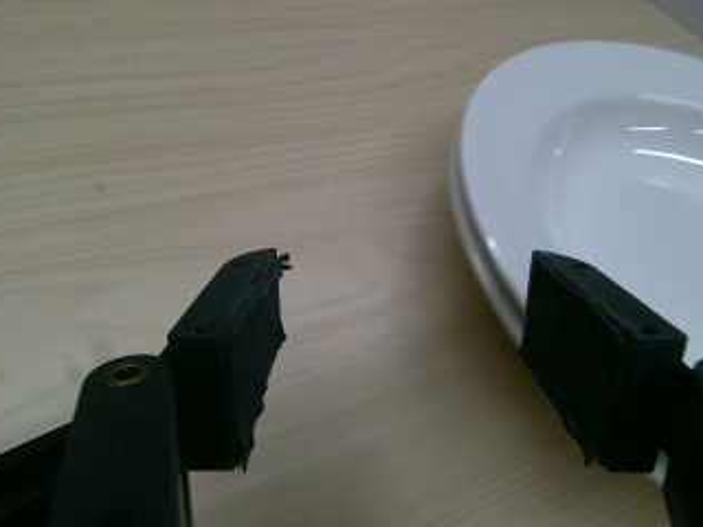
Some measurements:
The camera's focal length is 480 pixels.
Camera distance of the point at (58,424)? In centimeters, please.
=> 13.1
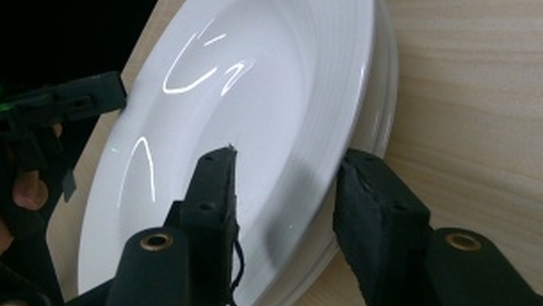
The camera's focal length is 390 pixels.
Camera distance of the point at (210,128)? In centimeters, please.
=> 23.7
